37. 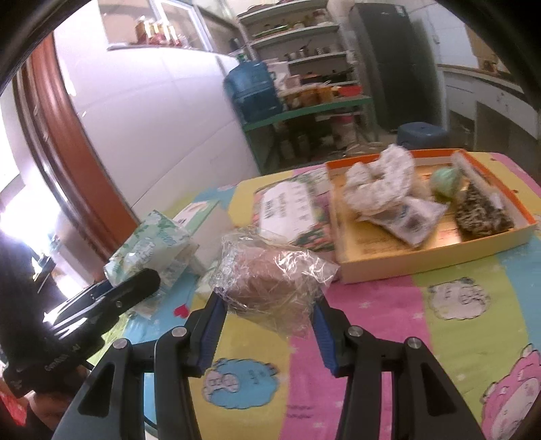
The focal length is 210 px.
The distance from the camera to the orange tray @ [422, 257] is 5.9 inches.
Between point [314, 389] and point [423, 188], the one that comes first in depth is point [314, 389].
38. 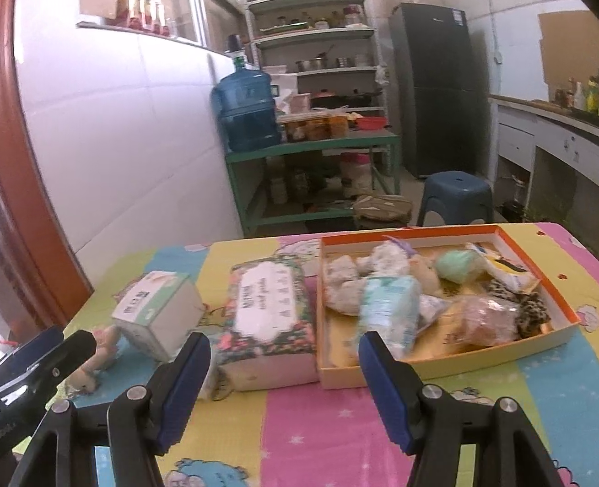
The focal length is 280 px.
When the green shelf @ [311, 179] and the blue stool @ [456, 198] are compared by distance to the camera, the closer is the blue stool.
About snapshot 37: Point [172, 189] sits 23.5 inches from the camera.
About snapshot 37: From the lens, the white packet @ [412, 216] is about 7.1 inches away.
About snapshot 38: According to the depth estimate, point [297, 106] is 62.8 inches from the camera.
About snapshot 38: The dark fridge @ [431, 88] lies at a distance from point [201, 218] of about 76.4 inches.
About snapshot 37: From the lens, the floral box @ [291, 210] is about 8.5 inches away.
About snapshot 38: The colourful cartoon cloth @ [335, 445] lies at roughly 7.2 inches from the camera.
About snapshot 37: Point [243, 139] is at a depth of 45.8 inches.
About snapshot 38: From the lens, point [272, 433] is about 7.8 inches away.
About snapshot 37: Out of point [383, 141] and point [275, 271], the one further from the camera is point [383, 141].
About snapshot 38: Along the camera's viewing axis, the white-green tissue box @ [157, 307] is 10.4 inches out.
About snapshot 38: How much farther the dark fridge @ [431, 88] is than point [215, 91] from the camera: 24.2 inches.
